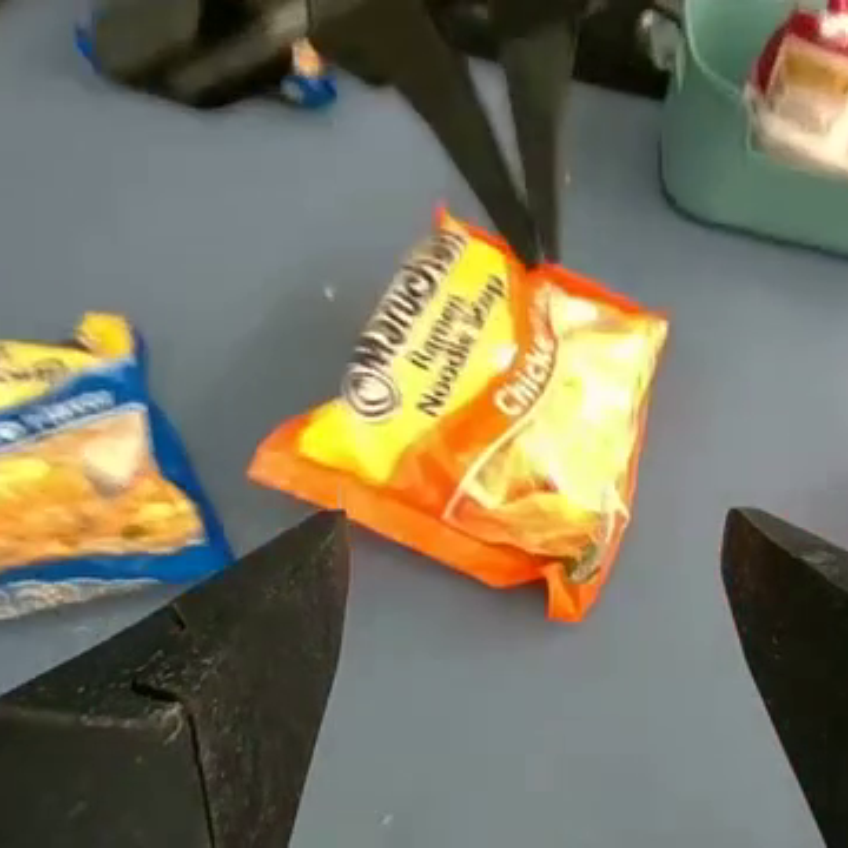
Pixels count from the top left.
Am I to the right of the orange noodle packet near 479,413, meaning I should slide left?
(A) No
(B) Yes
B
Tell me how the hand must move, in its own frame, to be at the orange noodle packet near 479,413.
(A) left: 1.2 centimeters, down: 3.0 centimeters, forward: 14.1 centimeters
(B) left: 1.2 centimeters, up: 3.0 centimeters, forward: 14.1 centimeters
A
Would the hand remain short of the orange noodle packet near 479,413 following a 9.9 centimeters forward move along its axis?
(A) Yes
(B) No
A
